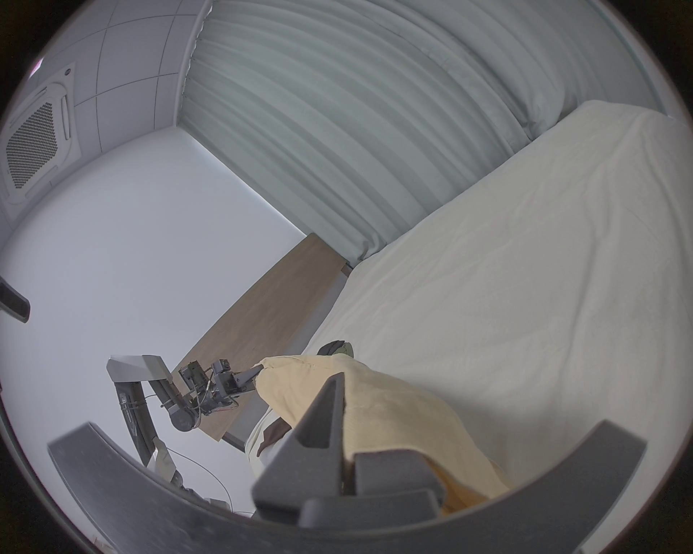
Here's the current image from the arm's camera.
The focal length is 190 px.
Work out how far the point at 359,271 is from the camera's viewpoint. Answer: ~137.9 centimeters
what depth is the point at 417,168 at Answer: ~92.8 centimeters
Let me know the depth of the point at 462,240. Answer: ~57.2 centimeters
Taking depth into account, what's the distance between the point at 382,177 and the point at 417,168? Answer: ~21.8 centimeters
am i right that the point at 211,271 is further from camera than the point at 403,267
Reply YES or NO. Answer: YES
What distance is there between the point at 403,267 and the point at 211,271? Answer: ~114.4 centimeters
